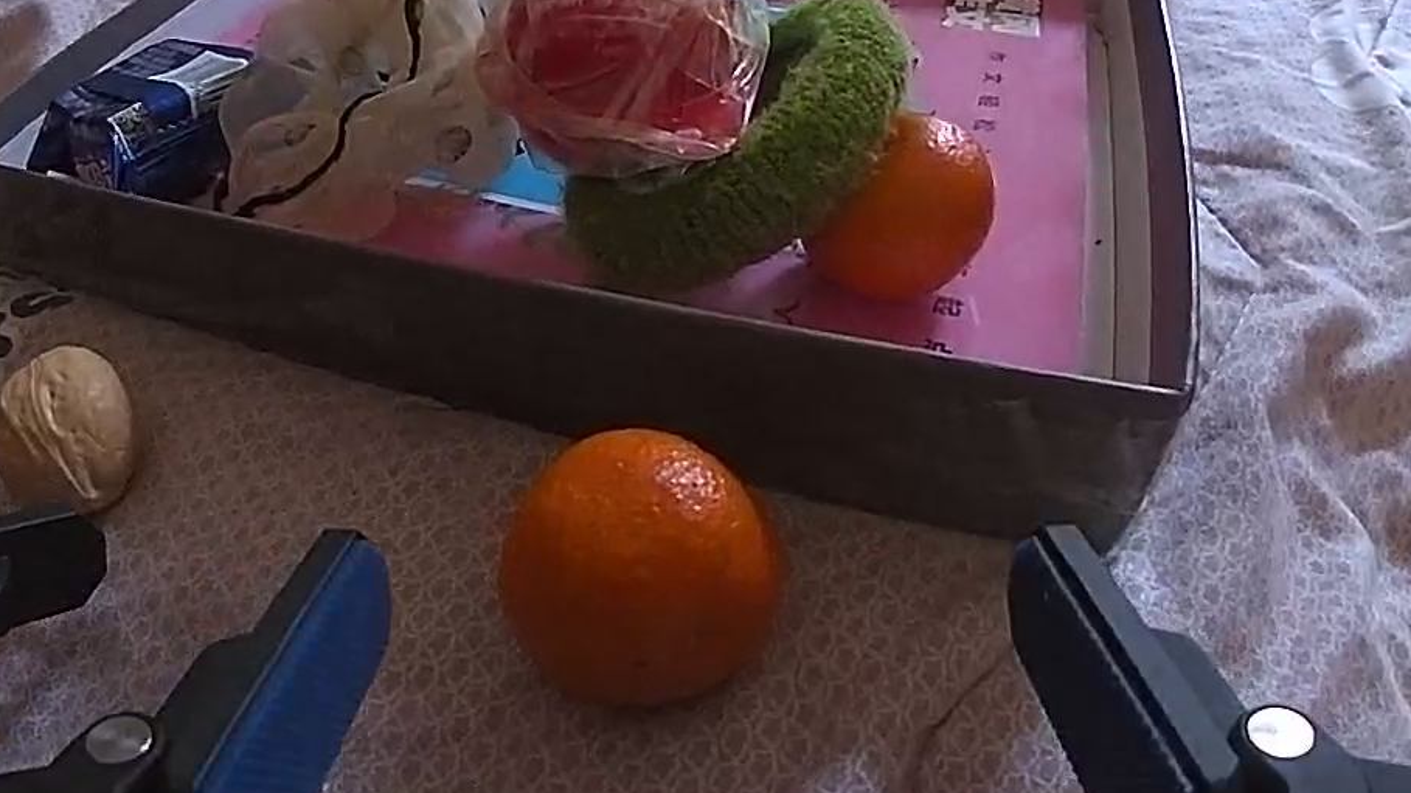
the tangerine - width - 39 millimetres
